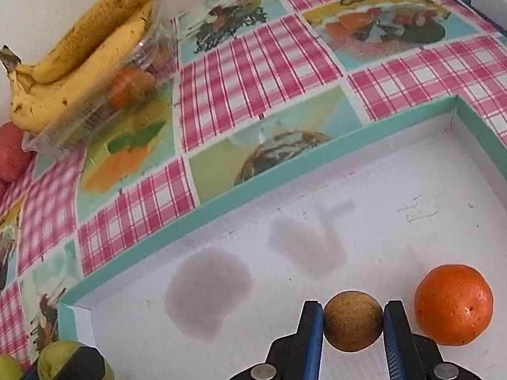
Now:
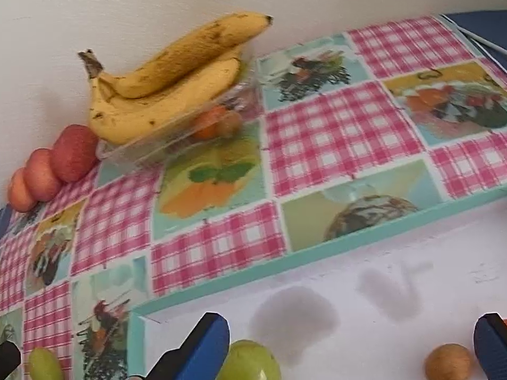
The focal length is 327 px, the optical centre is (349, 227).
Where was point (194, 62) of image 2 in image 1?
[101, 32]
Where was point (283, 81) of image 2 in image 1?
[199, 32]
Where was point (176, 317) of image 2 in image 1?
[104, 300]
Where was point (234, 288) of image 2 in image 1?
[145, 259]
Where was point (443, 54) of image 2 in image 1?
out of view
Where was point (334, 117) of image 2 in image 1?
[247, 57]
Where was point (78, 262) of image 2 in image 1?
[22, 260]
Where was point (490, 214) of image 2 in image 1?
[422, 138]
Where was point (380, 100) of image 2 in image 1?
[296, 32]
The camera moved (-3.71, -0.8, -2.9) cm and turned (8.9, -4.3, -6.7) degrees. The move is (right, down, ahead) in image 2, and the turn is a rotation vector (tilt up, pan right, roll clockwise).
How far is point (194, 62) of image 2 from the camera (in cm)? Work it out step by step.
In image 1: (101, 32)
Lens distortion: too large to triangulate
Estimated depth ≈ 26.0 cm
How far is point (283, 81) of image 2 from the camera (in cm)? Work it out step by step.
In image 1: (199, 32)
Lens distortion: too large to triangulate
Estimated depth ≈ 33.6 cm
